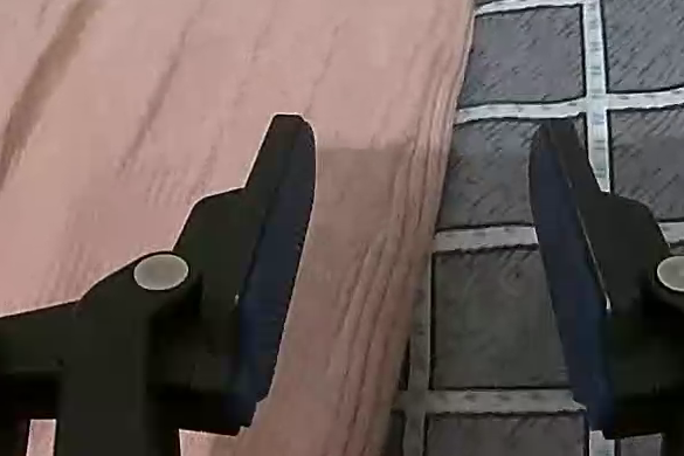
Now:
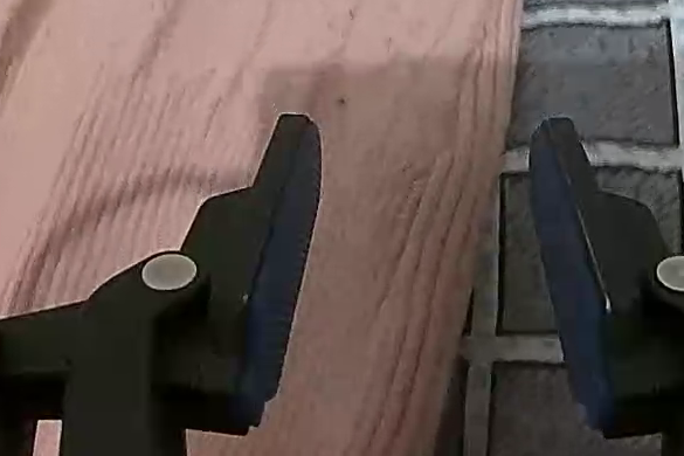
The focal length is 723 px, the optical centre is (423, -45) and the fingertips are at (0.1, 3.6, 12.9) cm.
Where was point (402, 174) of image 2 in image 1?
[347, 250]
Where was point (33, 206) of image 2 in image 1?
[37, 275]
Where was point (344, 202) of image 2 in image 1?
[314, 244]
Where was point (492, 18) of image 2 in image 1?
[429, 114]
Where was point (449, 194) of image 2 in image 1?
[386, 265]
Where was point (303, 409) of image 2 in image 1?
[265, 435]
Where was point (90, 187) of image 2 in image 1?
[85, 260]
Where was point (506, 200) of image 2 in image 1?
[437, 275]
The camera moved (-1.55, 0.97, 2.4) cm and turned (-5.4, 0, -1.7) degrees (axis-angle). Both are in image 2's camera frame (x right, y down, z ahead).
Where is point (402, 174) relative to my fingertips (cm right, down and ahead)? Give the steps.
In image 1: (347, 250)
Lens distortion: too large to triangulate
Depth: about 14.0 cm
Right of the camera: about -0.4 cm
Down from the camera: about 4.4 cm
Offset = (right, down, depth) - fingertips = (-0.4, 4.4, 14.0) - (0.1, 3.6, 12.9) = (-0.5, 0.8, 1.1) cm
Between the fingers? maybe
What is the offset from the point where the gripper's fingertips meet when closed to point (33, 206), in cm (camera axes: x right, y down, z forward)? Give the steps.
In image 1: (37, 275)
Lens distortion: too large to triangulate
Depth: about 14.8 cm
Right of the camera: about -9.4 cm
Down from the camera: about 6.0 cm
Offset = (right, down, depth) - fingertips = (-9.4, 6.0, 14.8) - (0.1, 3.6, 12.9) = (-9.5, 2.4, 1.9) cm
Between the fingers? no
